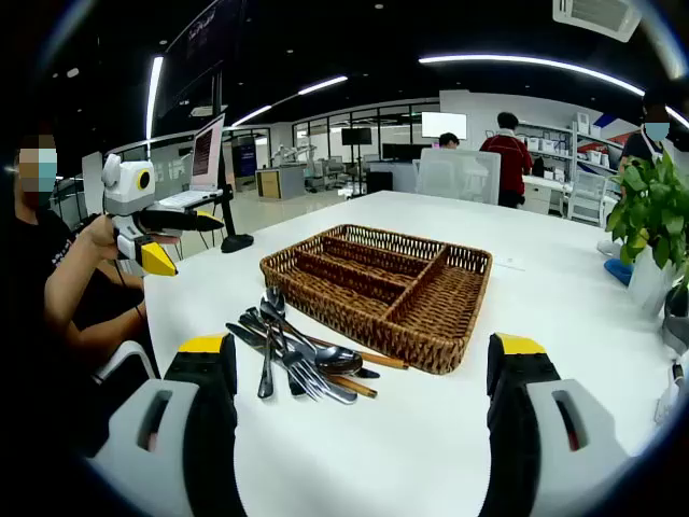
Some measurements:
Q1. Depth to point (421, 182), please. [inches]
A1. The camera is 45.9 in from point (421, 182).

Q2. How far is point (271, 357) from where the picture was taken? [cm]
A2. 24.2 cm.

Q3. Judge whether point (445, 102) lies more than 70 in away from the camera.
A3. Yes

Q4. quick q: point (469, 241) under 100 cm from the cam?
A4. Yes

